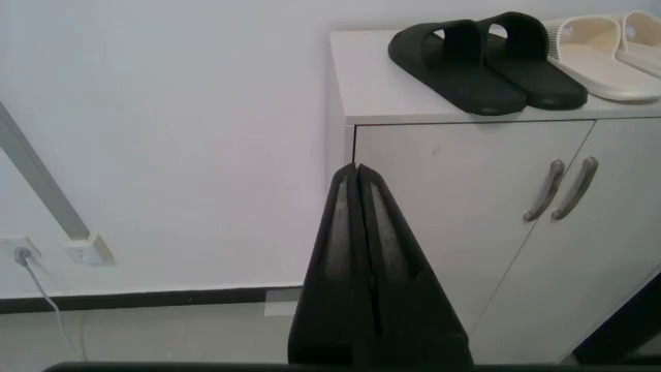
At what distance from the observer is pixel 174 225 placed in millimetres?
819

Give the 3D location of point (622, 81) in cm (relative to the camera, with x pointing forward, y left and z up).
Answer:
(37.8, -34.0, 12.4)

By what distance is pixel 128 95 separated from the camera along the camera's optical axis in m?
0.61

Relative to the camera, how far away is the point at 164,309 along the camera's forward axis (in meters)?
1.01

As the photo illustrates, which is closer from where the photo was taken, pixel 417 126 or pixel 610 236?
pixel 417 126

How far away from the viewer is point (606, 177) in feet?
1.41

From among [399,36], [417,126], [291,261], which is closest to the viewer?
[417,126]

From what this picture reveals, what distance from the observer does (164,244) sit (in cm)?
85.9

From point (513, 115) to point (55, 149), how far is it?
0.80 meters

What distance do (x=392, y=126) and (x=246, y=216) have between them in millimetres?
555

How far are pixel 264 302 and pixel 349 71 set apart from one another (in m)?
0.82

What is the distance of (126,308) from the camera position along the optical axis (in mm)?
1006

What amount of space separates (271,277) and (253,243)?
157 millimetres

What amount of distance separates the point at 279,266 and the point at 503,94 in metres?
0.75

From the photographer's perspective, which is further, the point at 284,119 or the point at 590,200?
the point at 284,119

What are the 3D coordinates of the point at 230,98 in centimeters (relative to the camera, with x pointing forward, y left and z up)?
(63.0, 17.8, 17.0)

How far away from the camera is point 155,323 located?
3.223 ft

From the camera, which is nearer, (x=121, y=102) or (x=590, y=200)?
(x=590, y=200)

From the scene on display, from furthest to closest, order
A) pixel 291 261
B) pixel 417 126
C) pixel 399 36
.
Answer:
pixel 291 261 > pixel 399 36 > pixel 417 126

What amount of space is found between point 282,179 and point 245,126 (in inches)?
5.77

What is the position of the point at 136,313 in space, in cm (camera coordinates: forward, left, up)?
(99.9, 56.5, -37.2)

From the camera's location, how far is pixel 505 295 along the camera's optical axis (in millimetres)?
602

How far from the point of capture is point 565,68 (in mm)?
410
